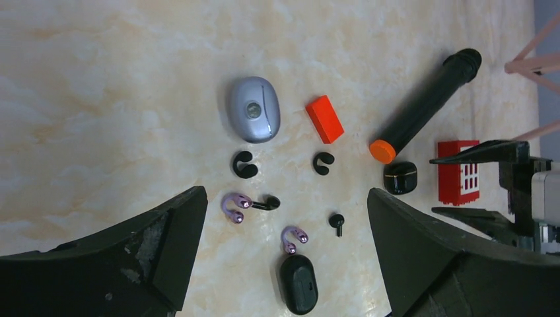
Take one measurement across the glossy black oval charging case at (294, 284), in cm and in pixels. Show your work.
Actual span ≈ 3.8 cm
Edges: (282, 287), (316, 281)
Span in pixels = √((316 - 282)² + (287 - 281)²) = 35 px
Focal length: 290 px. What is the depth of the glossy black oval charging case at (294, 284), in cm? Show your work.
Depth = focal length × actual span / span in pixels = 290 × 3.8 / 35 = 31.5 cm
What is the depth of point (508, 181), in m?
0.33
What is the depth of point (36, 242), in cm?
20.9
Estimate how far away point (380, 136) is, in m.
0.37
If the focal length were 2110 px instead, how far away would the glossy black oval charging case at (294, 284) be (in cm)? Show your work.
Depth = focal length × actual span / span in pixels = 2110 × 3.8 / 35 = 229.1 cm
